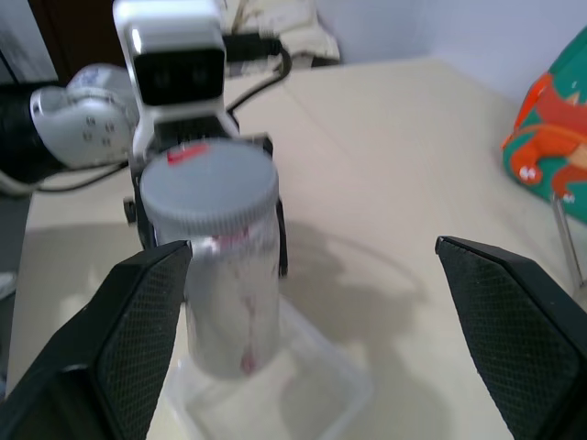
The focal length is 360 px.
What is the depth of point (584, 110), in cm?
43.6
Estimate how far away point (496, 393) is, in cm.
7.6
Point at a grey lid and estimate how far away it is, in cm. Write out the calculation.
Position in the image: (211, 187)
Opposite edges: (140, 187), (277, 187)
Span in the image = 277 − 140 = 137 px
Physical span ≈ 4.6 cm
Depth = focal length × physical span / span in the image = 360 × 4.6 / 137 = 12.1 cm
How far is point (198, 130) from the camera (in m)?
0.18
